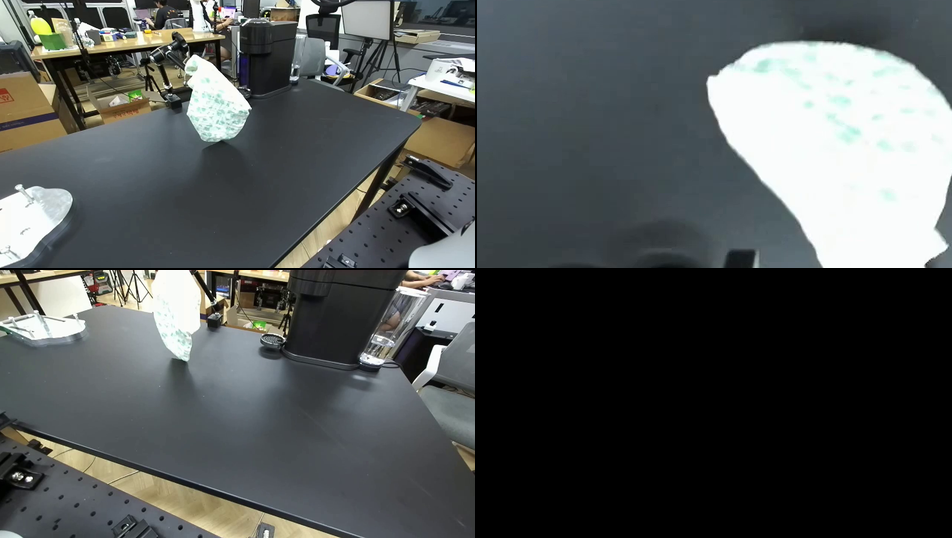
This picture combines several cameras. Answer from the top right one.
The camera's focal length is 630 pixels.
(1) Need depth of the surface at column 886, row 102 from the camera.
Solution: Approximately 0.416 m.
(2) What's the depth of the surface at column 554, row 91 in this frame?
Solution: Approximately 0.583 m.
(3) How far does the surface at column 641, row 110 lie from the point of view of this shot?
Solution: Approximately 0.583 m.
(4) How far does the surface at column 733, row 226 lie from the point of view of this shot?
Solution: Approximately 0.648 m.
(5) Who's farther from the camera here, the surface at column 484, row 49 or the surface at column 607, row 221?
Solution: The surface at column 607, row 221.
